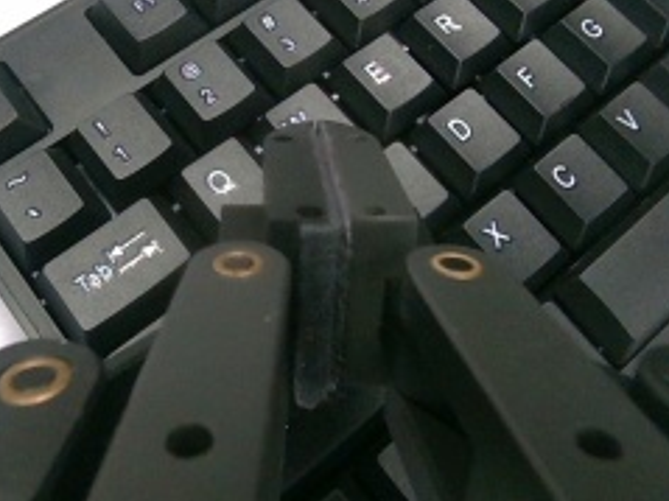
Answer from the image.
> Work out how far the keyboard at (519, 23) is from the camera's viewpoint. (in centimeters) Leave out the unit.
12.7
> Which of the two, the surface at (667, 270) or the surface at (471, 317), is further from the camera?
surface at (667, 270)
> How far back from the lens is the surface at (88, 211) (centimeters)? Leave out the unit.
10.2
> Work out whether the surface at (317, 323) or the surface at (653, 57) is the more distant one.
surface at (653, 57)
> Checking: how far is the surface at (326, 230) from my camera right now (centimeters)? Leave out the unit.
8.2
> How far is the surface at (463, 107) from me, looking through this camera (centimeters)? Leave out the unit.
11.7
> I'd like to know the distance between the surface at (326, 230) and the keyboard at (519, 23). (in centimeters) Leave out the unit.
7.3
